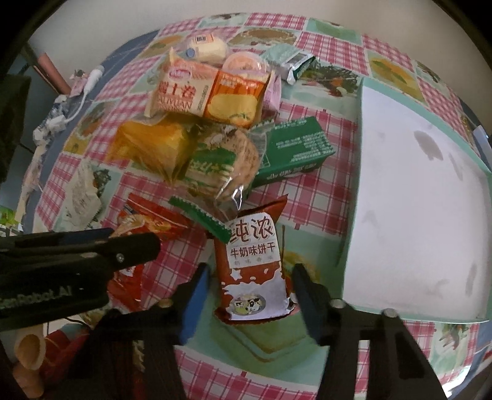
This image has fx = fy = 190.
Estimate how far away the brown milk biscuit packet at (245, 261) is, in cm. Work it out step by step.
Real size ≈ 3.9 cm
Endpoints: (216, 264), (281, 259)
Apparent size = √((281 - 216)² + (264 - 259)²) = 65 px
Distance from the camera = focal length · real size / apparent size = 190 · 3.9 / 65 = 11.4 cm
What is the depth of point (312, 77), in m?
0.18
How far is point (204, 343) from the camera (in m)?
0.11
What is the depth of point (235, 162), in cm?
10.1
